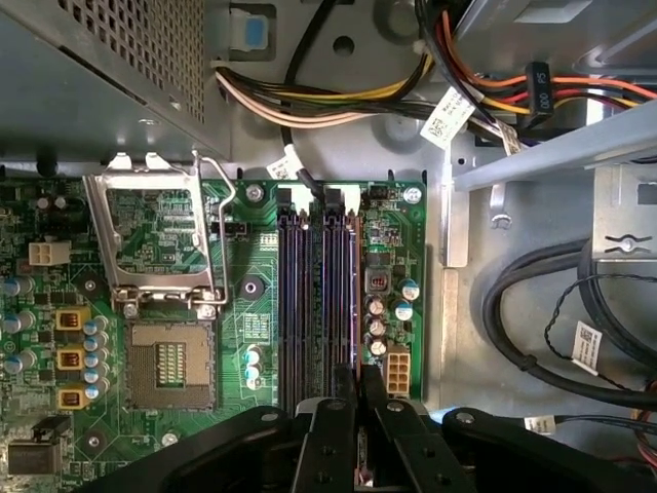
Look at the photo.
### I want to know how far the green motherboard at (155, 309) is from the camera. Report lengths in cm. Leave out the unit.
18.7

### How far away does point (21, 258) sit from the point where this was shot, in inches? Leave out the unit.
7.3

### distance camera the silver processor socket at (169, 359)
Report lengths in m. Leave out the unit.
0.189

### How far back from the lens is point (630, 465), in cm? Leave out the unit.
19.5

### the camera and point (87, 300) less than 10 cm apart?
No.

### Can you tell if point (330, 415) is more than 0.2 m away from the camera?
No.

